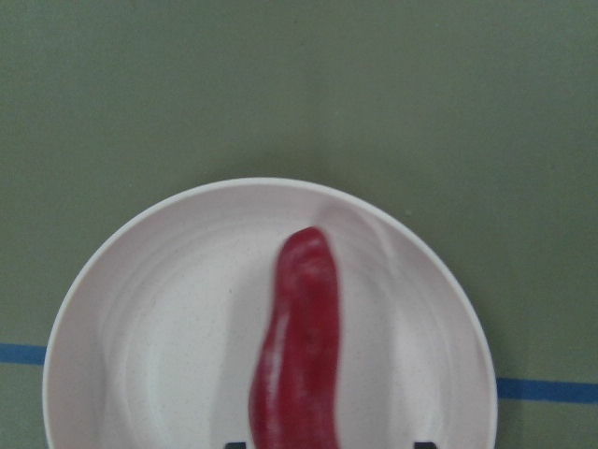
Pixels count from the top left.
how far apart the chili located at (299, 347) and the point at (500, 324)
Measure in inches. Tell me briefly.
About 3.8 inches.
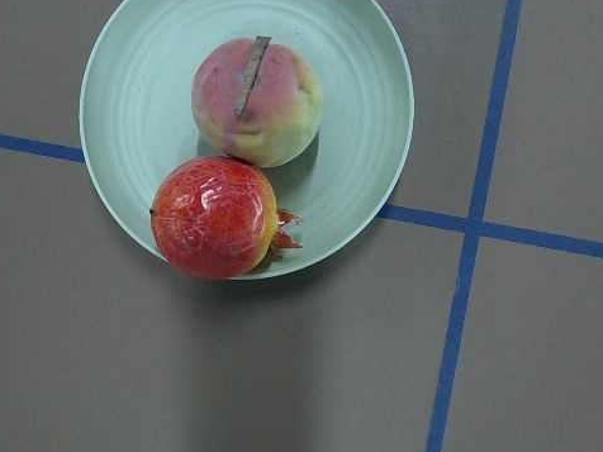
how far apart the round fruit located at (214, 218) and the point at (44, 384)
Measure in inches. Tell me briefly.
About 8.0 inches.
